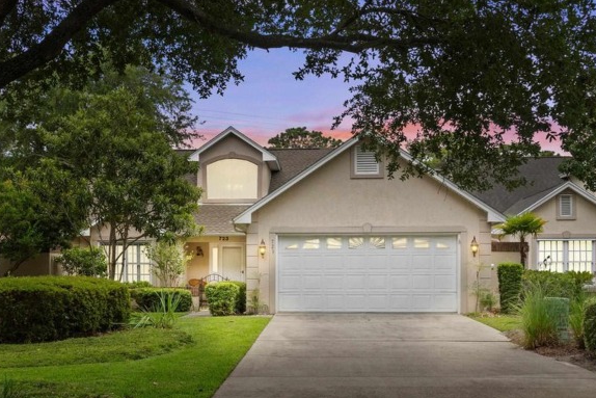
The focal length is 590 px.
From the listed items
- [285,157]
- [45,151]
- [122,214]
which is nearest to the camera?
[122,214]

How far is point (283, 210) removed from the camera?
17.2 m

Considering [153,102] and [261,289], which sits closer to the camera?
[261,289]

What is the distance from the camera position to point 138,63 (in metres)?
10.2

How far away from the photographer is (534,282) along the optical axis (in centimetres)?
1630

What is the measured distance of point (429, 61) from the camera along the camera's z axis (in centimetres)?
869

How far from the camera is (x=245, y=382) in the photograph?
8.04 m

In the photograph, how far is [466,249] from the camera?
55.5ft

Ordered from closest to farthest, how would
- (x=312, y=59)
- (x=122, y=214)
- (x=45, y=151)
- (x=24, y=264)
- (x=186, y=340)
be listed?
(x=312, y=59) → (x=186, y=340) → (x=122, y=214) → (x=24, y=264) → (x=45, y=151)

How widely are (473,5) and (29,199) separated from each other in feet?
47.5

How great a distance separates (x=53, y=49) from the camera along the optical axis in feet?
21.7

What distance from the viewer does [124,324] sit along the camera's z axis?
46.3ft

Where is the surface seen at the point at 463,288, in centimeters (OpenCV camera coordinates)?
(464, 253, 1689)

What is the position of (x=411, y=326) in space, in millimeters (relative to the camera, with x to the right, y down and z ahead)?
(2715, 3074, 14275)

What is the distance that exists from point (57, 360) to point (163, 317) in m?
4.32

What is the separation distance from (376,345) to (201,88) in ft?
19.3

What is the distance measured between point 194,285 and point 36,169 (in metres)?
7.27

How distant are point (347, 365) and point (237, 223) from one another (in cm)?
830

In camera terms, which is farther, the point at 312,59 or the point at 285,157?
the point at 285,157

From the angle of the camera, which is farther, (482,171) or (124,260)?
(124,260)

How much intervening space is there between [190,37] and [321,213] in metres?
8.62

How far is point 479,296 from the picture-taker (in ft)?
55.0

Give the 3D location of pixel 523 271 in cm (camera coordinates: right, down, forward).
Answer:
(645, 210, 1733)
